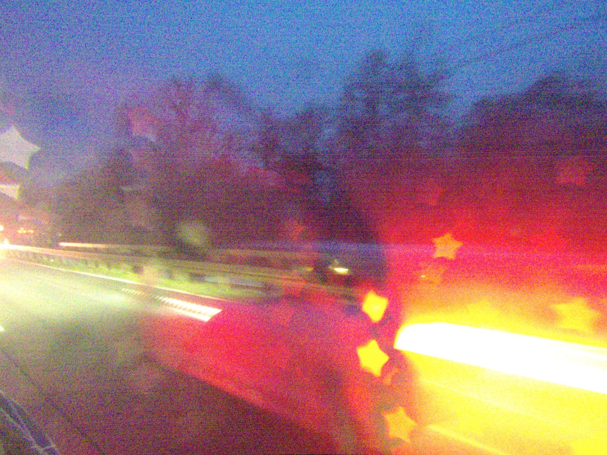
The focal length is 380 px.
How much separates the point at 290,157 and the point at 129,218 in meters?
34.2

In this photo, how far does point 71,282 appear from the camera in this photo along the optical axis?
40.5 ft

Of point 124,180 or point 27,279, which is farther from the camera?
point 124,180

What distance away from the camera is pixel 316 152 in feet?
175

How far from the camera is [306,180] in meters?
59.1

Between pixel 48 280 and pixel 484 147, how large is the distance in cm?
2129

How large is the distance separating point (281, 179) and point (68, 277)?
4332cm

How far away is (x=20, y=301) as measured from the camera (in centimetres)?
892

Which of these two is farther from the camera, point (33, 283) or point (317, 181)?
point (317, 181)

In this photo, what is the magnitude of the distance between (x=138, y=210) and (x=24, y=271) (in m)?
65.2

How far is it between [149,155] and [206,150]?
12599mm

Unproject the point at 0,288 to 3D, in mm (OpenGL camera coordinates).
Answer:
(-8727, -1707, -11245)

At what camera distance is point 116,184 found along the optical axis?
5835cm

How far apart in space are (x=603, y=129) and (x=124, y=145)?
60.1m

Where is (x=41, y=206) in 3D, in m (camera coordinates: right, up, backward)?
(-24.95, 1.93, -37.02)

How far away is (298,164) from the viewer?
5225 cm

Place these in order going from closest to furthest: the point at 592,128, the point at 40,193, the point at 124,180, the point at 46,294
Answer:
the point at 46,294
the point at 592,128
the point at 40,193
the point at 124,180

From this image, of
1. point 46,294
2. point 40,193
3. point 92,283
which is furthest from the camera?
point 40,193

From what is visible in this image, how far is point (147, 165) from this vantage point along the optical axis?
6782 cm

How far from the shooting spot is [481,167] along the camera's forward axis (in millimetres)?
21686

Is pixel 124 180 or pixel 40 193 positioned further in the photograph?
pixel 124 180

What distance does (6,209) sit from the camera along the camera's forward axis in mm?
59623

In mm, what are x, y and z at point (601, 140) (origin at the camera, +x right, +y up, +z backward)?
(12725, 3601, -15676)
